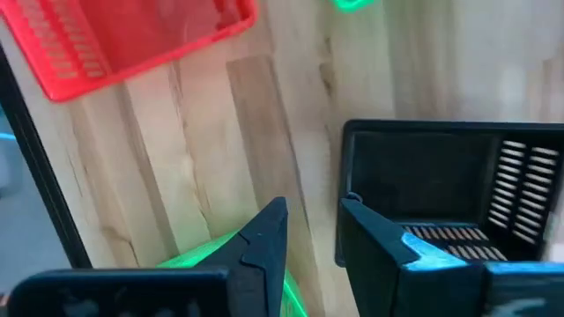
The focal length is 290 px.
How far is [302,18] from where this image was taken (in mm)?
223

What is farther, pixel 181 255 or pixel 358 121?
pixel 181 255

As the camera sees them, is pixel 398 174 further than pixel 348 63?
Yes

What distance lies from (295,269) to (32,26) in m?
0.283

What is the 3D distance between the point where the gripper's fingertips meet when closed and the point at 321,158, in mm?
145

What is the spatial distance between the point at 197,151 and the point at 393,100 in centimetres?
17.4

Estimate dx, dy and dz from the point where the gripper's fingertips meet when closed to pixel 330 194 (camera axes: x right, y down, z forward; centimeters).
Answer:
(3.0, 1.3, 15.0)

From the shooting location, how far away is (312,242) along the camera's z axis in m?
0.272

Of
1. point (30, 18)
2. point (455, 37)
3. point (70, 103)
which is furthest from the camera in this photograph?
point (70, 103)

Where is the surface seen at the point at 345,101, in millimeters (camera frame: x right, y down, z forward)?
(50, -48, 238)

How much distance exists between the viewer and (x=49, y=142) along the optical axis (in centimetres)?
25.5

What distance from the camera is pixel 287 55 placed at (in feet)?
0.757

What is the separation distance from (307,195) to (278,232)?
18.8 centimetres

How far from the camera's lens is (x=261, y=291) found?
52 millimetres

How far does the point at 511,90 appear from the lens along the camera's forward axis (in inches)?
9.15

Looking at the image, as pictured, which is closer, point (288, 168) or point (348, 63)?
point (348, 63)

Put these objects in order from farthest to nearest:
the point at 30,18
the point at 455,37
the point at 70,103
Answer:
1. the point at 70,103
2. the point at 455,37
3. the point at 30,18

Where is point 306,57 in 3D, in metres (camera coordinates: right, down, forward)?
(0.016, -0.083, 0.231)

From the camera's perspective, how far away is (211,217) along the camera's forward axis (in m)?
0.269

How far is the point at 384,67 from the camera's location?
0.757ft

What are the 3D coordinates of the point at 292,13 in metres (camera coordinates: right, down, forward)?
(0.004, -0.115, 0.223)

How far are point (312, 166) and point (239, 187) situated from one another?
69 mm

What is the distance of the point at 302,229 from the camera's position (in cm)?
26.9

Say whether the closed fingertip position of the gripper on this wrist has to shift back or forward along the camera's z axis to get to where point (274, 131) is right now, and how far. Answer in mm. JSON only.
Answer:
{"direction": "forward", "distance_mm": 137}

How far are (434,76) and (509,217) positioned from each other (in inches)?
5.29

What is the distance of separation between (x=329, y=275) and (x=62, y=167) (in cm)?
27.2

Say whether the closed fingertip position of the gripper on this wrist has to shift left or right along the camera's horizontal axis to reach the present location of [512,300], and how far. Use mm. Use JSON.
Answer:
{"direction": "right", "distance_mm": 18}
